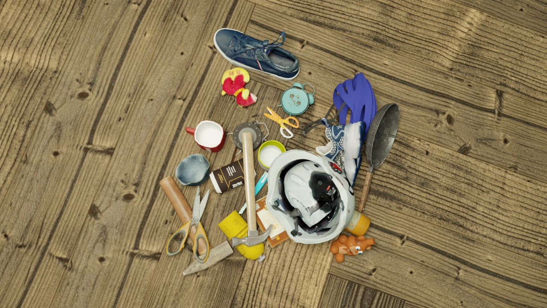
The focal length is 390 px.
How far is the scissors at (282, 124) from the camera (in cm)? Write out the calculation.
Edges: (266, 108), (299, 125)
True size parallel to the image plane ~ 11.6 cm
Apparent size = sqrt((299 - 266)**2 + (125 - 108)**2) = 37 px
Depth = focal length * true size / apparent size = 390 * 11.6 / 37 = 122.3 cm
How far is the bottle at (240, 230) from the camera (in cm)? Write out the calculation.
Edges: (226, 216), (258, 257)
True size parallel to the image plane ~ 15.4 cm
Apparent size = sqrt((258 - 226)**2 + (257 - 216)**2) = 52 px
Depth = focal length * true size / apparent size = 390 * 15.4 / 52 = 115.5 cm
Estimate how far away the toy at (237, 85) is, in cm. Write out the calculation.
Edges: (240, 67), (240, 106)
True size parallel to the image plane ~ 12.3 cm
Apparent size = 106 - 67 = 39 px
Depth = focal length * true size / apparent size = 390 * 12.3 / 39 = 123.0 cm
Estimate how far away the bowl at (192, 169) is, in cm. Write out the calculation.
Edges: (175, 171), (209, 171)
True size parallel to the image plane ~ 10.3 cm
Apparent size = 209 - 175 = 34 px
Depth = focal length * true size / apparent size = 390 * 10.3 / 34 = 118.1 cm
